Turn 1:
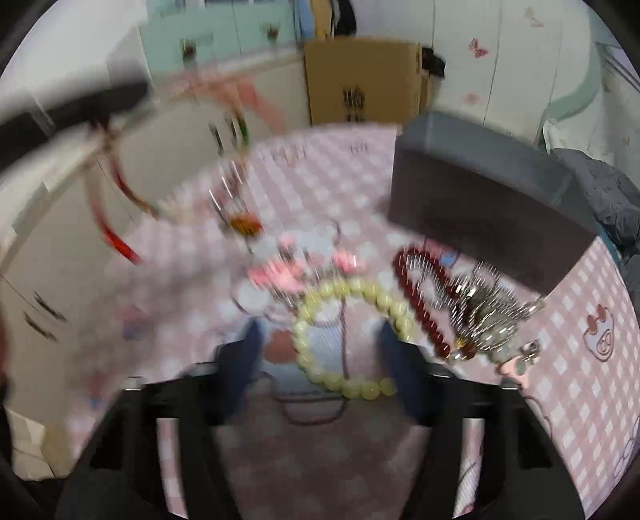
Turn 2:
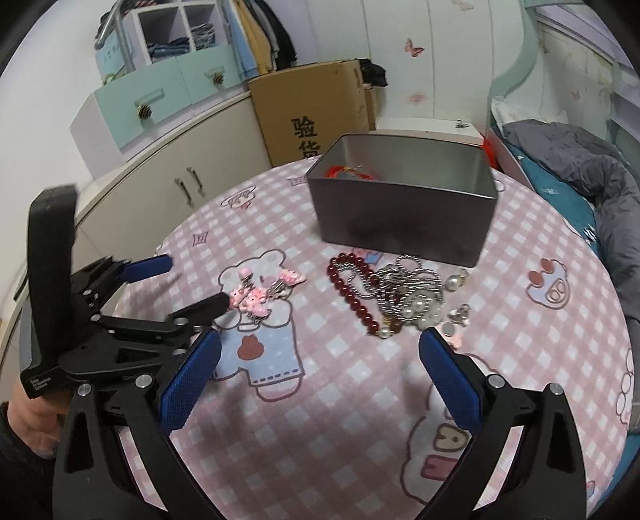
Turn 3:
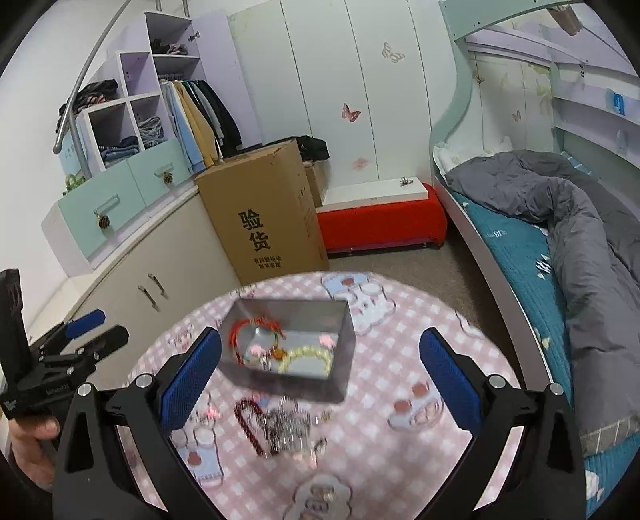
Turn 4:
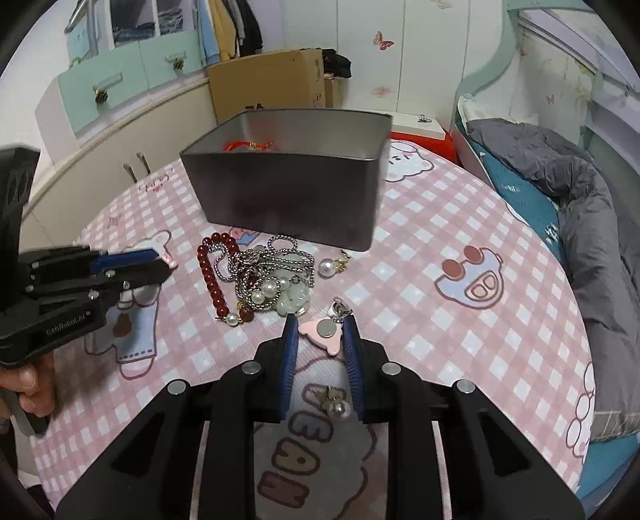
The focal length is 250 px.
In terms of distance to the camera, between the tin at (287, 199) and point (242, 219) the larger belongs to point (242, 219).
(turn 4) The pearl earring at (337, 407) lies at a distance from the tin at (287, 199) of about 12cm.
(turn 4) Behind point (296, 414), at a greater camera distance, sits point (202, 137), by 6cm.
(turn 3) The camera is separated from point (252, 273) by 128cm.
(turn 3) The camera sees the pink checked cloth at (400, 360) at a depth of 25cm.
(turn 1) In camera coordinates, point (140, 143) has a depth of 44cm.
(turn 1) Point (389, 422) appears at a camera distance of 10cm.
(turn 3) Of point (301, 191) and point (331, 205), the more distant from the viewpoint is point (331, 205).
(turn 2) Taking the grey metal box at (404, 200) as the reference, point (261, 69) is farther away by 76cm.
